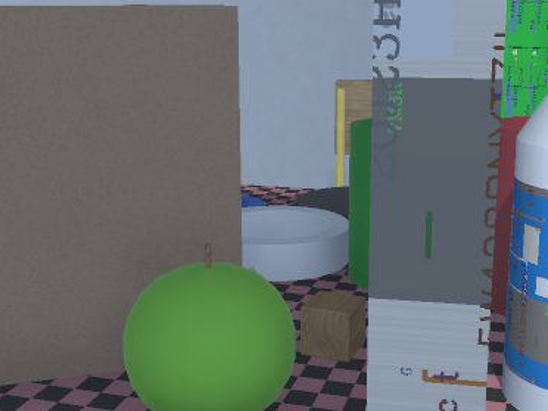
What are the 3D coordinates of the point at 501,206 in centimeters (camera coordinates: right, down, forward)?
(12.5, 0.1, 44.8)

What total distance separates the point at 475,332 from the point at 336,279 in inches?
9.99

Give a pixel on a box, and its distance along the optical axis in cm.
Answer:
(432, 236), 26.4 cm

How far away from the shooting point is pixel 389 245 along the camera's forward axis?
0.880ft

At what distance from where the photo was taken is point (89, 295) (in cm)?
38.3

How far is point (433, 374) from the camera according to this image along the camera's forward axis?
0.275 metres

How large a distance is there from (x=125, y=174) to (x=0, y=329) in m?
0.090

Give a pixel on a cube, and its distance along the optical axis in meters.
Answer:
(333,326), 0.399 meters

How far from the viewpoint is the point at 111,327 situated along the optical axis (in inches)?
15.32

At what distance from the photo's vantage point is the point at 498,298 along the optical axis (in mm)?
459

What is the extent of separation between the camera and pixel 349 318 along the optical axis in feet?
1.298

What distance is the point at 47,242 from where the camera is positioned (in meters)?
0.372

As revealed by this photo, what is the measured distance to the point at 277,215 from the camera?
59.9 cm

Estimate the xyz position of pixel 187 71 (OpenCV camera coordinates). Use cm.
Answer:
(-3.9, -6.1, 37.1)
